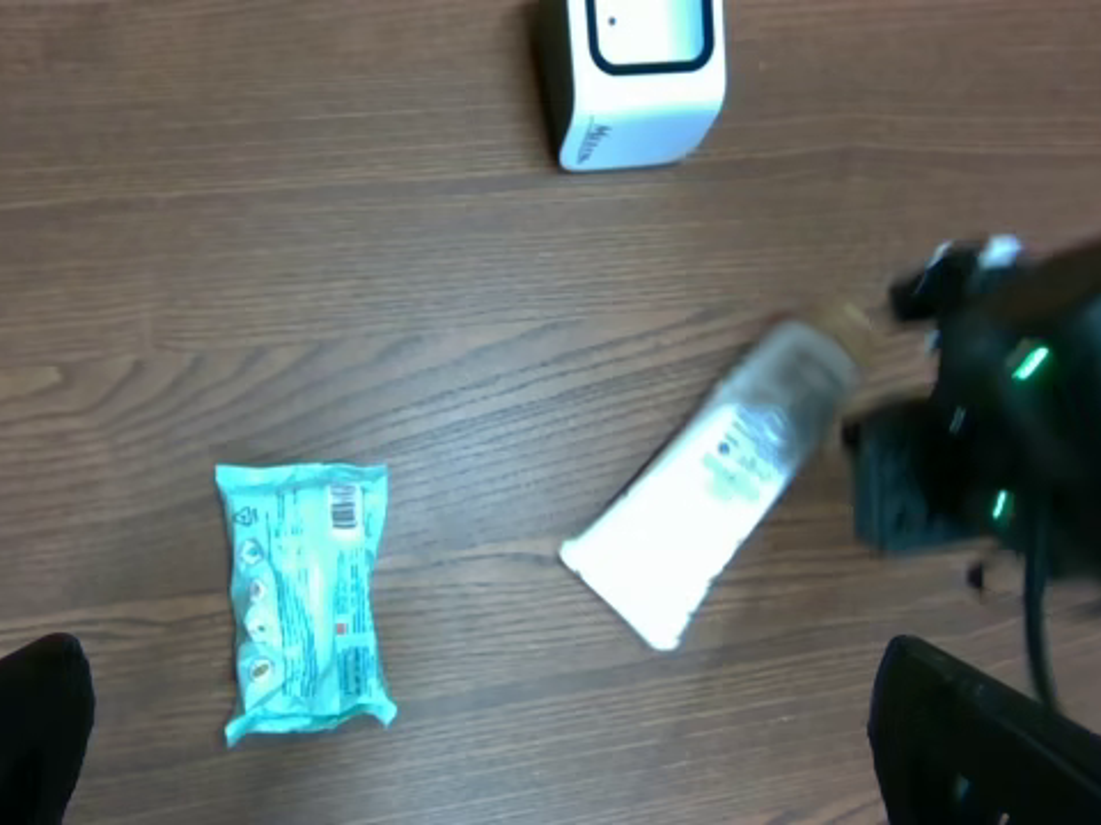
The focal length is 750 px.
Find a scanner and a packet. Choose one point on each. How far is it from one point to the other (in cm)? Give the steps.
Scanner: at (634, 83), depth ≈ 39.1 cm
Packet: at (306, 601), depth ≈ 35.3 cm
Offset in the image plane ≈ 31.1 cm
Depth offset = 39.1 − 35.3 = 3.8 cm
Total distance = √(offset in the image plane² + depth offset²) = √(31.1² + 3.8²) = 31.3 cm
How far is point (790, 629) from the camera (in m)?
0.419
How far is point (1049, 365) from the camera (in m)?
0.224
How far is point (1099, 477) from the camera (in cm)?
22.7
